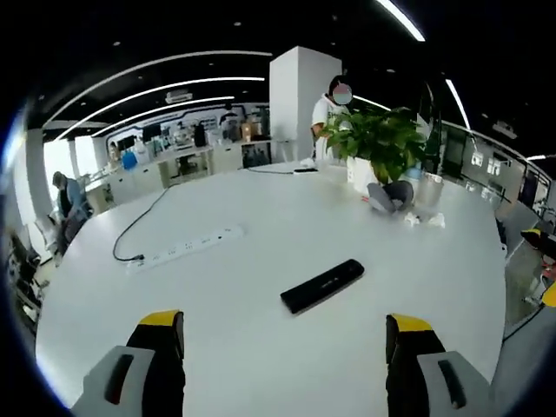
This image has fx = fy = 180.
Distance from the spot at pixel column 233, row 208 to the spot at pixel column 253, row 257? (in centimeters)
23.3 cm
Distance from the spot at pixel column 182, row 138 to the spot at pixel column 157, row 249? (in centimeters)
498.4 cm
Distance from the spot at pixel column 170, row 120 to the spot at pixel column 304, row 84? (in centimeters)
379.1 cm
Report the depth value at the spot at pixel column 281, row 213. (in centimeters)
49.6 cm
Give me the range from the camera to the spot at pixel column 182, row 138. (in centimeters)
395.2 cm
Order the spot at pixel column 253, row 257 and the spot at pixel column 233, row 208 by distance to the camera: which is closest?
the spot at pixel column 253, row 257
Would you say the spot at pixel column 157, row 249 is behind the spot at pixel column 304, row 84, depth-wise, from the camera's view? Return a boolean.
false
